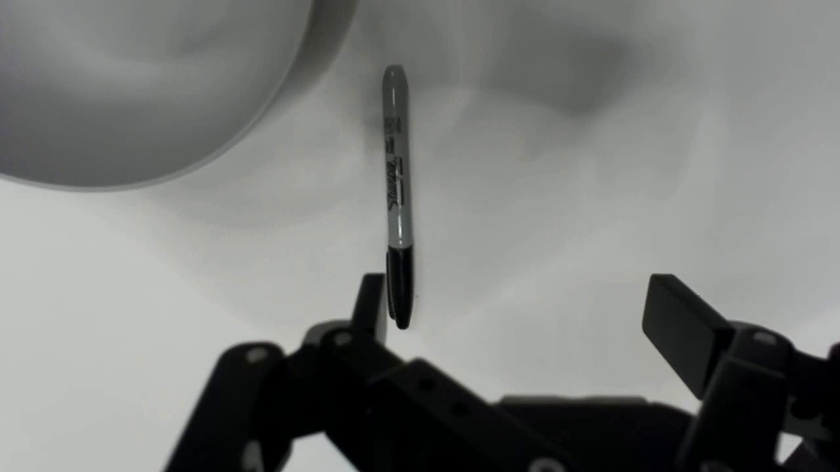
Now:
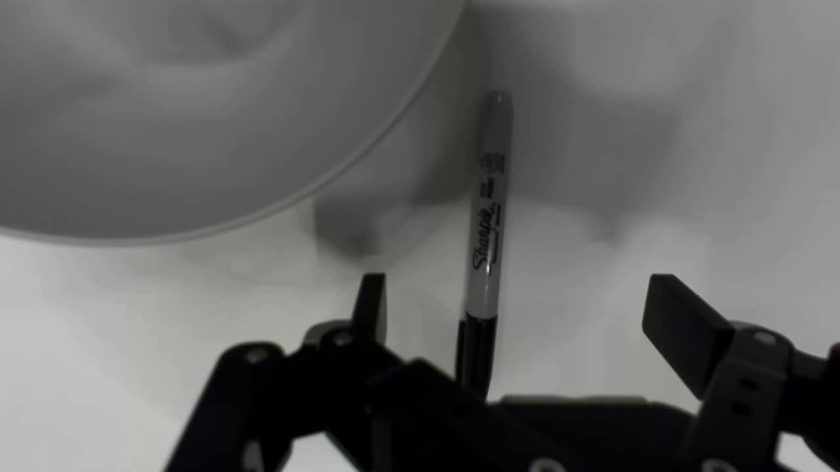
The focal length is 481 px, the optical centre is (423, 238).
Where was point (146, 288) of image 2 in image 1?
[142, 233]
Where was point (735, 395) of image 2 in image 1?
on the gripper
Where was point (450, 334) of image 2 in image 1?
[379, 266]
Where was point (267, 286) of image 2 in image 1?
[231, 229]
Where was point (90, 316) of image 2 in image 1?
[103, 255]
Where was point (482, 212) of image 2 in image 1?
[387, 164]
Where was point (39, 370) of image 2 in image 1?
[71, 296]
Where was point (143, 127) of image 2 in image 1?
[120, 110]
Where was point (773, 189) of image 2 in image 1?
[633, 136]
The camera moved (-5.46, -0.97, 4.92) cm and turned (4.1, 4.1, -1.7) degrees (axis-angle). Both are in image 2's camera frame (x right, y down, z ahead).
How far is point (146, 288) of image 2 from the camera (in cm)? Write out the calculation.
In image 1: (142, 233)
Lens distortion: small
Corrected for the turn = (142, 233) rotated by (-4.1, -4.1, 1.7) degrees = (93, 259)
Parallax in x = 93 - 146 = -53 px
Pixels from centre = 93 - 423 = -330 px
Depth = (focal length * move right - pixels from centre * move ahead) / parallax = (481 * (-5.46) - (-330) * 4.92) / (-53) = (-2626.26 - (-1623.6)) / (-53) = -1002.66 / (-53) = 18.9 cm
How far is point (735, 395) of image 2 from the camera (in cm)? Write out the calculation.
In image 1: it moves with the camera, so can't triangulate
Depth by eye ~ 8.8 cm
